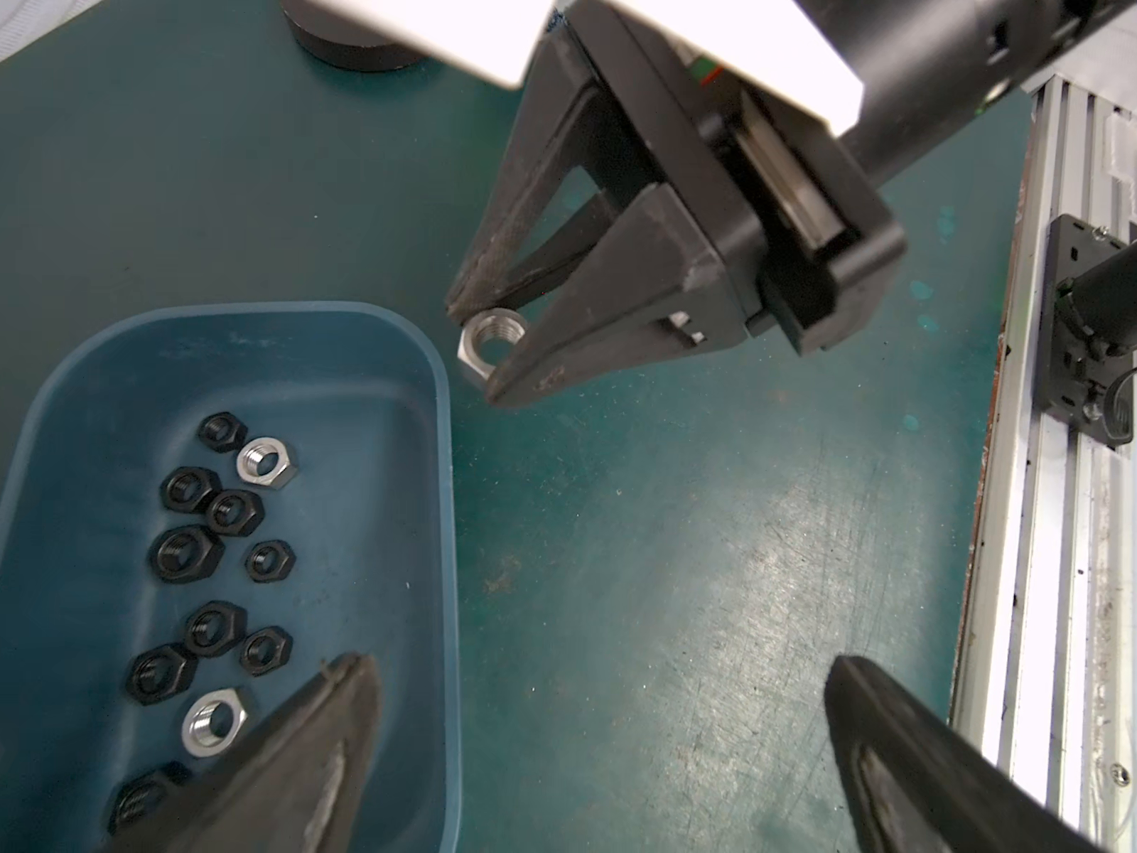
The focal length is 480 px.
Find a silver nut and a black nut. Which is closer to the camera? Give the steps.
Silver nut: pixel (262, 448), depth ≈ 24.8 cm
Black nut: pixel (214, 629), depth ≈ 22.4 cm
Compare the depths: 22.4 < 24.8
Closer: black nut
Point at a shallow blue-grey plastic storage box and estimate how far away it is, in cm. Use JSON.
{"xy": [328, 374], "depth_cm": 26.4}
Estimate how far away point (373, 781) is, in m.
0.21
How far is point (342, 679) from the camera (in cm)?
8.6
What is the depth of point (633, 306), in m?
0.11
